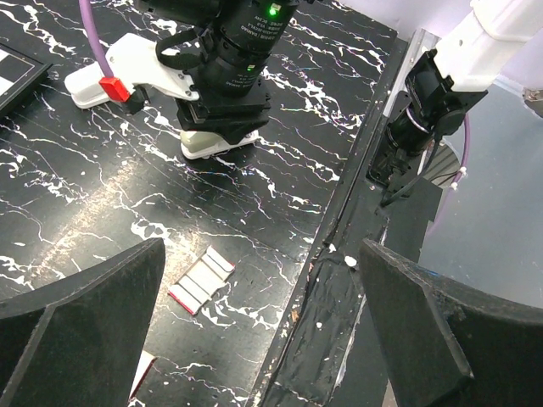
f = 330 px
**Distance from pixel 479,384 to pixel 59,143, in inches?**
18.4 inches

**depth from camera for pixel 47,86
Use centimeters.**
43.9 centimeters

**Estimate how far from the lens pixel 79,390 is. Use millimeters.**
82 millimeters

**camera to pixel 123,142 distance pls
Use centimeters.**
42.7 centimeters

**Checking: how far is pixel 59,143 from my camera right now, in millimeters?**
409 millimeters

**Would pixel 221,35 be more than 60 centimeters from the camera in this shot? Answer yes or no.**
no

